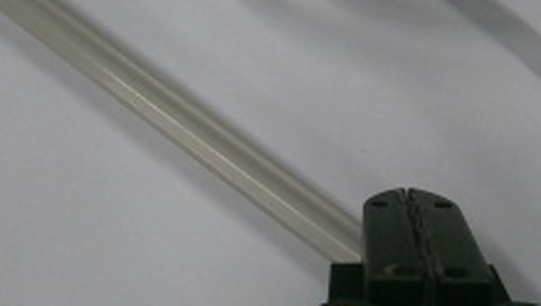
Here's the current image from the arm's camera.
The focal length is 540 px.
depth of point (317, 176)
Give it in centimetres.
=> Approx. 13.1 centimetres.
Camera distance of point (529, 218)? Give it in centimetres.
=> Approx. 11.7 centimetres.
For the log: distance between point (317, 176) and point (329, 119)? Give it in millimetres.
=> Approx. 16 millimetres.
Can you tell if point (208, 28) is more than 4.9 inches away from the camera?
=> Yes.
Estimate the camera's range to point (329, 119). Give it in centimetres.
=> Approx. 13.7 centimetres.
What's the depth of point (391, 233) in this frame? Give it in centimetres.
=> Approx. 8.3 centimetres.
